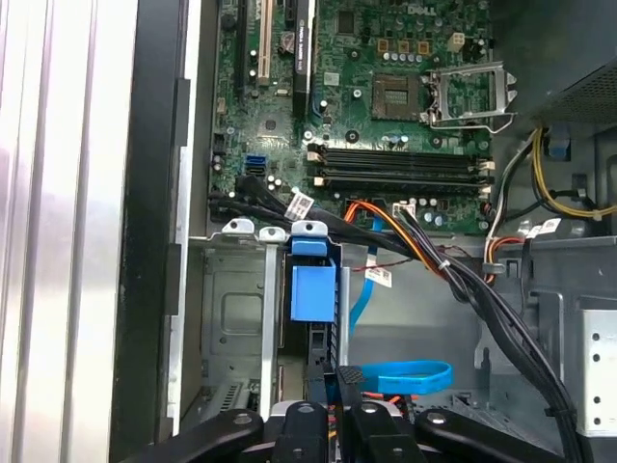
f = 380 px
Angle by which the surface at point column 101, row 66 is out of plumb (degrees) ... 90 degrees
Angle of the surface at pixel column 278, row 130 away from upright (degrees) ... 88 degrees
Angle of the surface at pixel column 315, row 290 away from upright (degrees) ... 89 degrees
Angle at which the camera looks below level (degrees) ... 84 degrees
